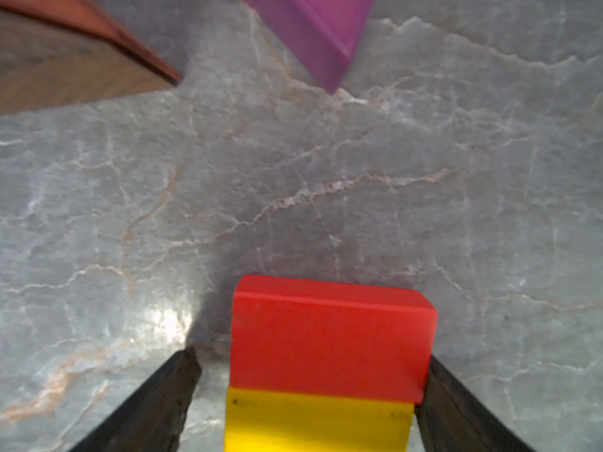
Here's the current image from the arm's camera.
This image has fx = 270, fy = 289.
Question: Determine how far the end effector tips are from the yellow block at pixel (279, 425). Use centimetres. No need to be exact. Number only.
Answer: 2

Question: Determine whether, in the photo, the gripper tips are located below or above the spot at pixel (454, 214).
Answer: below

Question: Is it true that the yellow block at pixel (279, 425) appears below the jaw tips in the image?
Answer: yes

